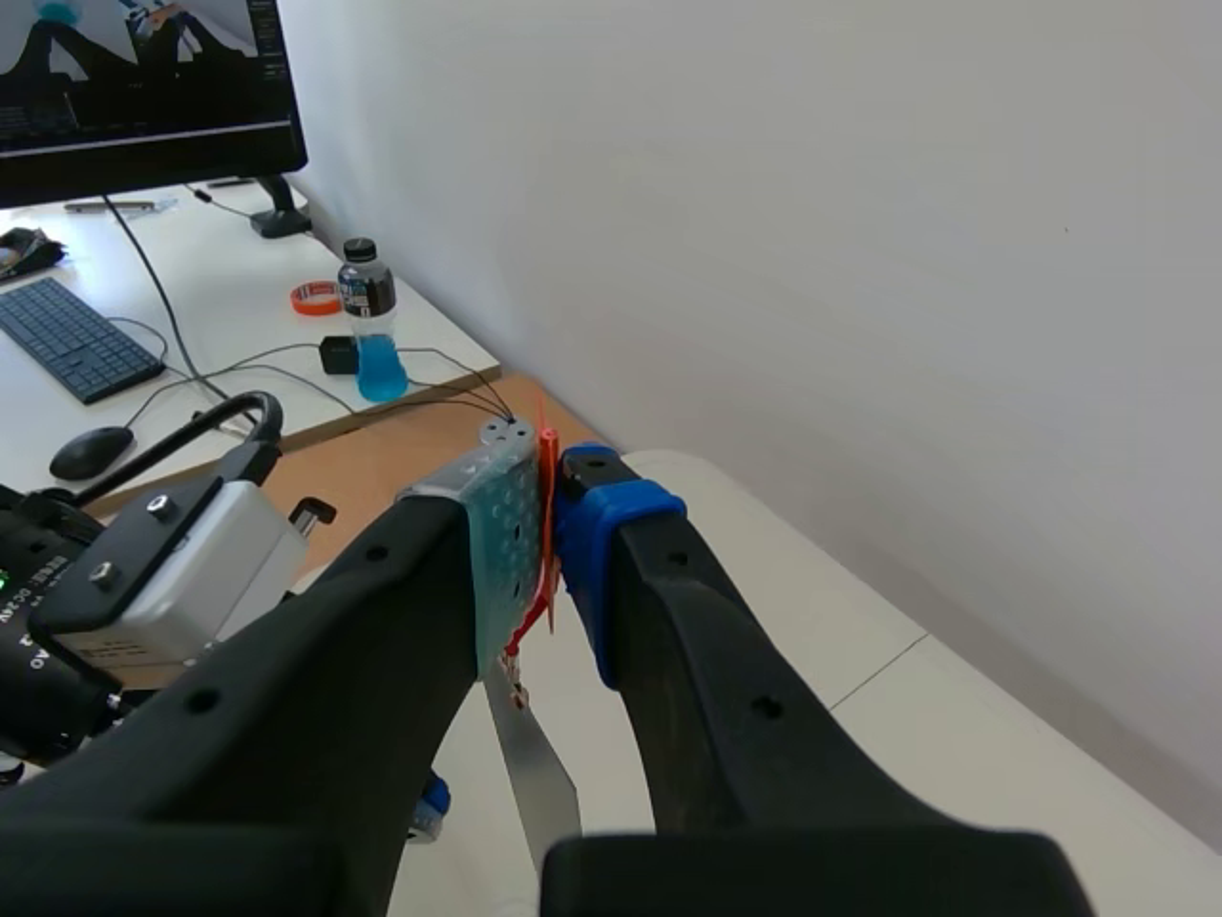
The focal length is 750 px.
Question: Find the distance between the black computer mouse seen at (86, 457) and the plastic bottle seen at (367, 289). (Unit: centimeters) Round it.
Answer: 39 cm

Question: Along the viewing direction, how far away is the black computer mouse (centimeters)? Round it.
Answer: 90 cm

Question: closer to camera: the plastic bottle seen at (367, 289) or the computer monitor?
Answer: the plastic bottle

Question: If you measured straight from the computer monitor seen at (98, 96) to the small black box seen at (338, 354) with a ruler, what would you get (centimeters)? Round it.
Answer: 53 cm

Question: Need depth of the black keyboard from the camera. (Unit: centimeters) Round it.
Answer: 109 cm

